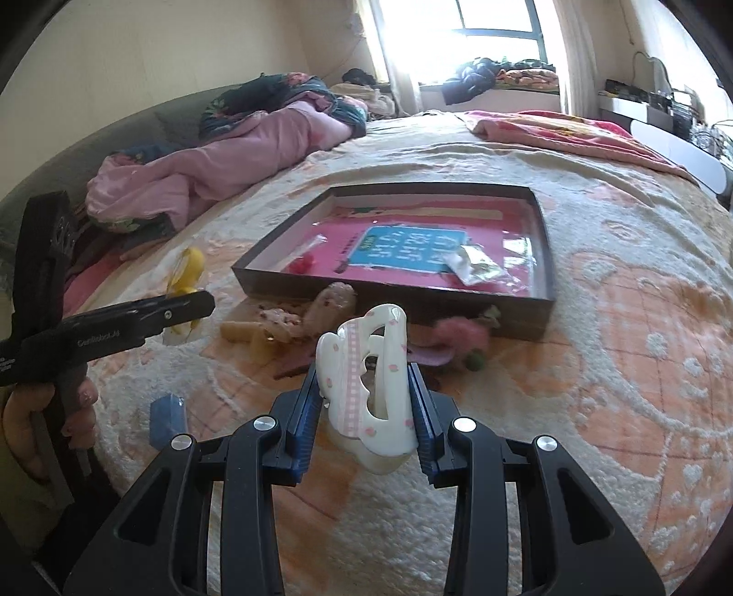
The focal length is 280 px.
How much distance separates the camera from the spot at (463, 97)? 2.004 meters.
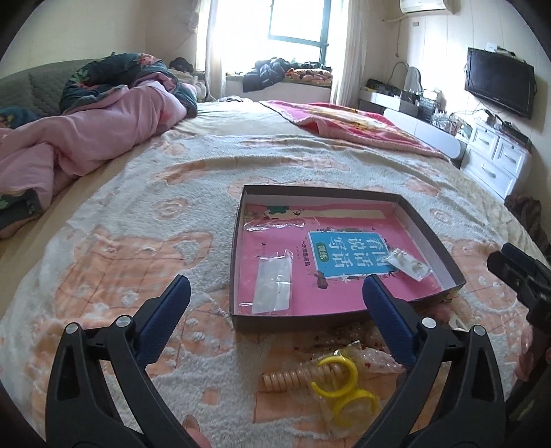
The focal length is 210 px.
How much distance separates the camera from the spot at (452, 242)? 0.310 meters.
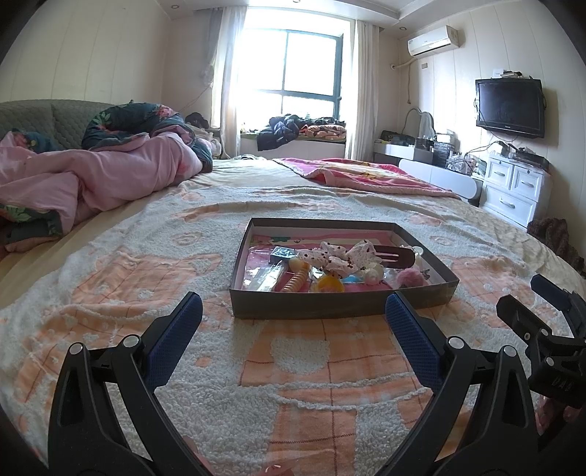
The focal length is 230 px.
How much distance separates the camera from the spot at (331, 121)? 2.917 meters.
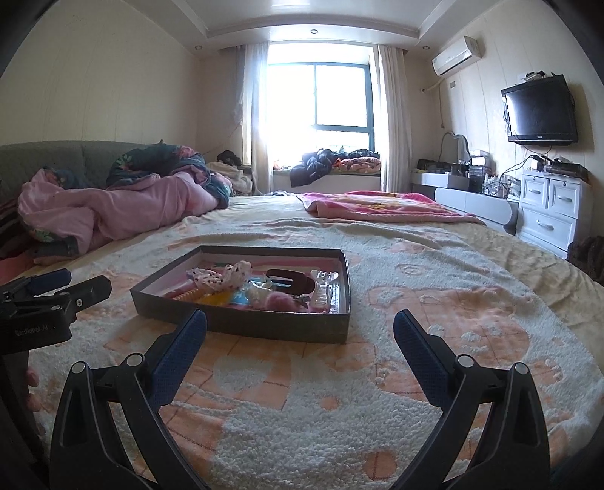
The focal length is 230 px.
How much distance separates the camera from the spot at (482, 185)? 1.649 meters.
